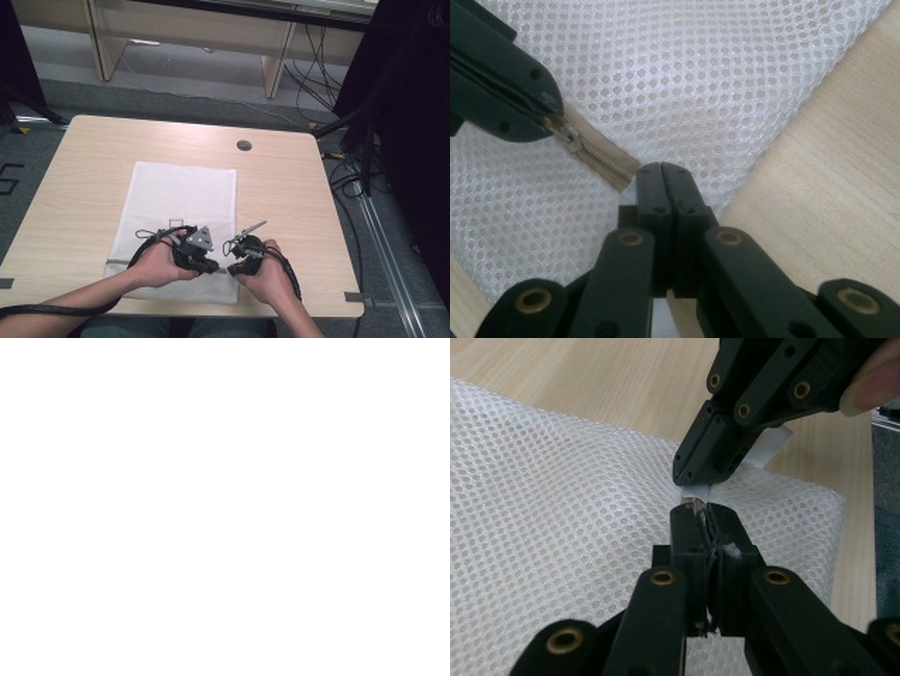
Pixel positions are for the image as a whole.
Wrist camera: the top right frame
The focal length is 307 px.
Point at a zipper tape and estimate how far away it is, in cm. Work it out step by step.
Location: (606, 155)
Edge pixels: (579, 160), (601, 134)
Span in pixels = sqrt((601 - 579)**2 + (160 - 134)**2) = 34 px
True span ~ 1.2 cm
Depth = focal length * true span / span in pixels = 307 * 1.2 / 34 = 10.8 cm
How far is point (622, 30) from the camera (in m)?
0.12
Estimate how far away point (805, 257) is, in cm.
10.5
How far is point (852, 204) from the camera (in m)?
0.10
